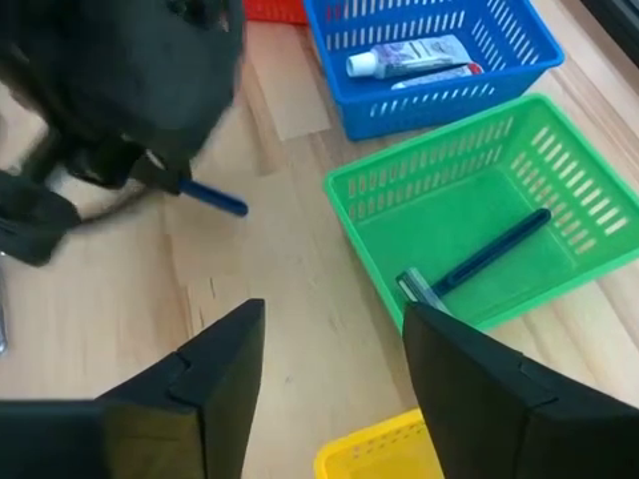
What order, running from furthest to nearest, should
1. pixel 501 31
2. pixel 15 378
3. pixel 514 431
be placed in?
1. pixel 501 31
2. pixel 15 378
3. pixel 514 431

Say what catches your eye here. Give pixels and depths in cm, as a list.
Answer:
- dark blue stick (495, 249): 27.6 cm
- green bin (506, 200): 29.9 cm

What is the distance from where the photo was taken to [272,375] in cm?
25.2

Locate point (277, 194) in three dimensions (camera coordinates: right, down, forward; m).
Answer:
(-0.030, -0.031, 0.304)

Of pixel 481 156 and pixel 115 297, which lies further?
pixel 481 156

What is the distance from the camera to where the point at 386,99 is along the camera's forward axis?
0.905 feet

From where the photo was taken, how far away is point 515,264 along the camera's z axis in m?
0.279

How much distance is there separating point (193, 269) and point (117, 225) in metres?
0.067

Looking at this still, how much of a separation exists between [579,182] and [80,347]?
32.0cm

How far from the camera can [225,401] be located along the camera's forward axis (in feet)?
0.228

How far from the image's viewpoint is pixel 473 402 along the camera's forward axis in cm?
7.2

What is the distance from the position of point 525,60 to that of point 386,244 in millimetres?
166

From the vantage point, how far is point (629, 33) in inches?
14.00

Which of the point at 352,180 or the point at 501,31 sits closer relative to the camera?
the point at 352,180

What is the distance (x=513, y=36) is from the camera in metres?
0.316

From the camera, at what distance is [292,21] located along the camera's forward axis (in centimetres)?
37.5

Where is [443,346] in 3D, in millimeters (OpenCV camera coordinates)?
(24, 20, 82)

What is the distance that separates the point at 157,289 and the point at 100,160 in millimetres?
101
